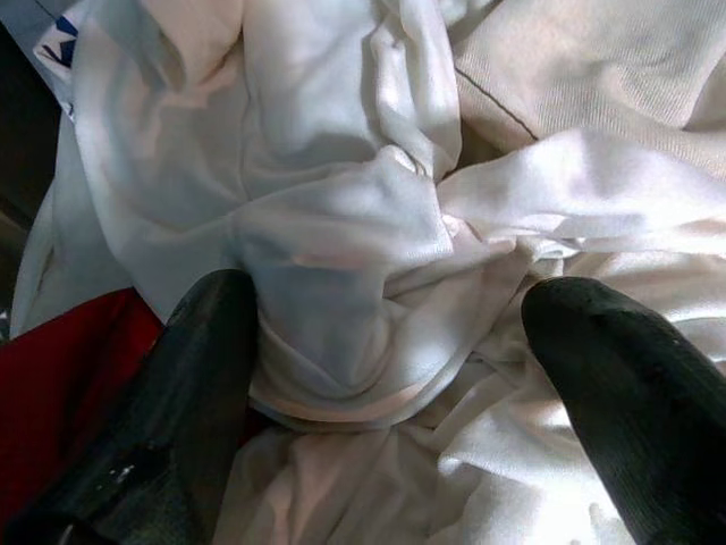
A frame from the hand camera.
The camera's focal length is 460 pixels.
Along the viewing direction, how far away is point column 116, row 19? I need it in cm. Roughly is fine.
14
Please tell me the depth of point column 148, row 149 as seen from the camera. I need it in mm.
136
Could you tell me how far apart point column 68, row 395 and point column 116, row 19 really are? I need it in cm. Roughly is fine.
11
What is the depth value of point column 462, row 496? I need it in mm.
91
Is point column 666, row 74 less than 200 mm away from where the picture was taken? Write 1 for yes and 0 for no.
1
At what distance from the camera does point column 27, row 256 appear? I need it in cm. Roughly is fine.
21
